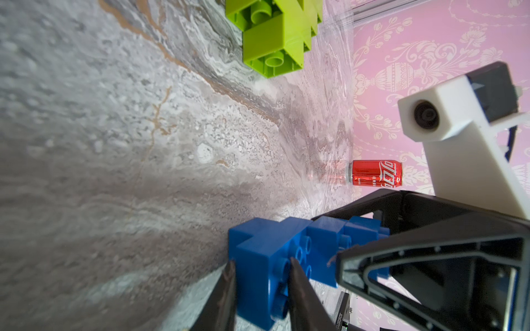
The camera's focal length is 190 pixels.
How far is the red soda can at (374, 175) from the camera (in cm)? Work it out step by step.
Real size ~ 6.3 cm
Edges: (374, 186), (375, 160)
Size in the image = sqrt((375 - 374)**2 + (186 - 160)**2) = 26 px
Depth = focal length * real size / size in the image = 190 * 6.3 / 26 = 46.0 cm
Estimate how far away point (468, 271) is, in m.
0.089
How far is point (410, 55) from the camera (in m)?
0.548
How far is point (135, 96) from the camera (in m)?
0.072
